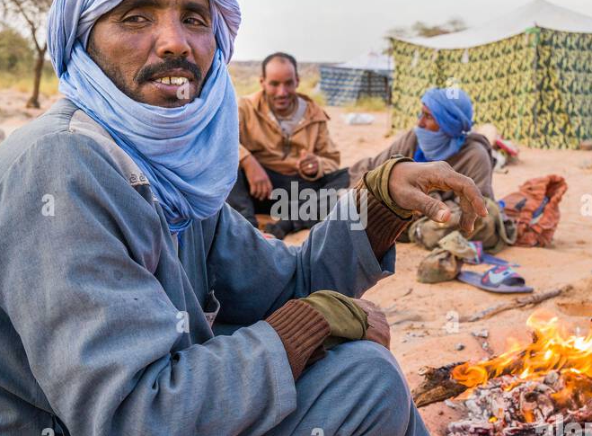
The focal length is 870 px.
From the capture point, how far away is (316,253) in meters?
2.29

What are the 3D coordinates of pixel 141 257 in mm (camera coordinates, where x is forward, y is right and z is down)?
(1640, -289, 75)

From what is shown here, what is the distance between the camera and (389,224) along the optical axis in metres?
2.23

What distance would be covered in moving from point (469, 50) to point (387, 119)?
393 centimetres

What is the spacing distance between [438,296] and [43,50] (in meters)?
13.4

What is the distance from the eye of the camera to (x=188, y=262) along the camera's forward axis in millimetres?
2101

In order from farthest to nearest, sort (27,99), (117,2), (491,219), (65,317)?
(27,99), (491,219), (117,2), (65,317)

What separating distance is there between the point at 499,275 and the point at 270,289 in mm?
3645

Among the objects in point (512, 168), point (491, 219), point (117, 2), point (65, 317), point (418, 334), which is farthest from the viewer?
point (512, 168)

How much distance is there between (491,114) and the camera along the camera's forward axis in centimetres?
1521

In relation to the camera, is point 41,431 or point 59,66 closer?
point 41,431

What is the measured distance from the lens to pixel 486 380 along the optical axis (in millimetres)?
3306

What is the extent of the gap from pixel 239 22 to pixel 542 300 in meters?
3.45

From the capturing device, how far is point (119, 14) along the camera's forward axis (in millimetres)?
1959

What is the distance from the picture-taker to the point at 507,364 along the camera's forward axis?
330 cm

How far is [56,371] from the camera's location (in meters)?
1.49

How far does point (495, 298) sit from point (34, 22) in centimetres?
1531

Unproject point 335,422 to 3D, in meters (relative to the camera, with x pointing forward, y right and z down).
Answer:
(1.67, 0.08, 0.39)

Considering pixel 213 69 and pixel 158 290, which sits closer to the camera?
pixel 158 290

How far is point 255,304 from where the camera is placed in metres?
2.30

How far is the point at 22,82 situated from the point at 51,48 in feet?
68.0

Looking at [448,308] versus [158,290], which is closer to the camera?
[158,290]

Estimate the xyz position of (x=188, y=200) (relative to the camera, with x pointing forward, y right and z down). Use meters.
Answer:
(1.96, -0.24, -0.04)
